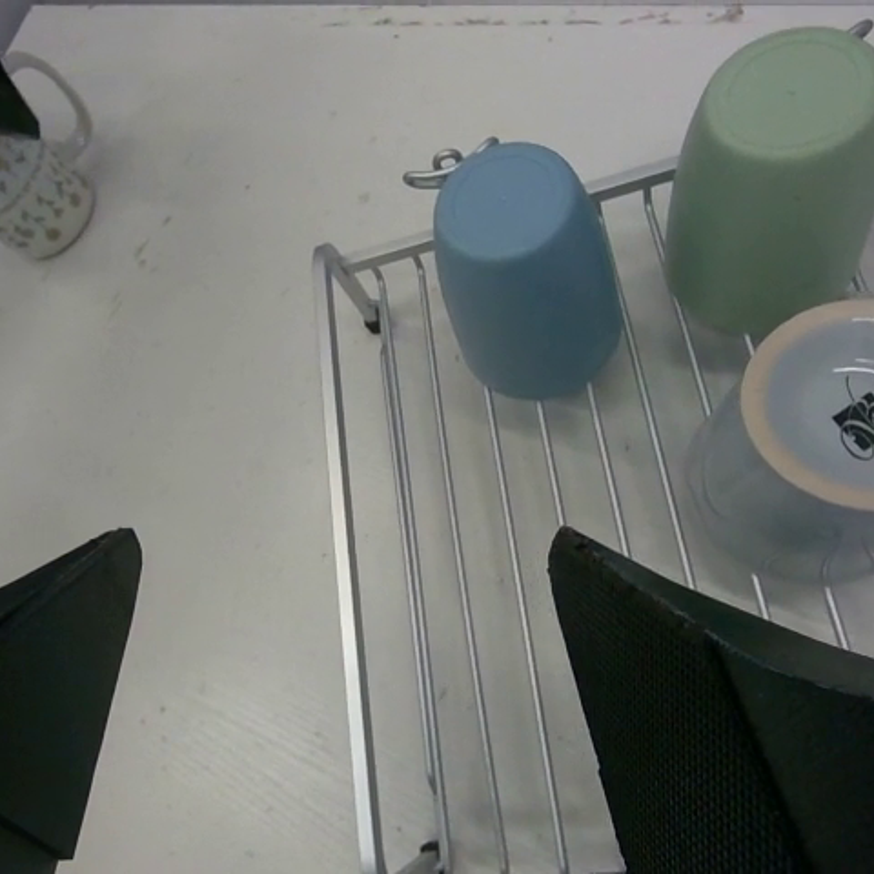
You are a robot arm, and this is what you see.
A puck slides from the pale green cup at (782, 162) horizontally toward the right border of the image. Will it go over the image's central vertical line? no
Suppose the right side of the image were blacked out. Would the pale green cup at (782, 162) be hidden? yes
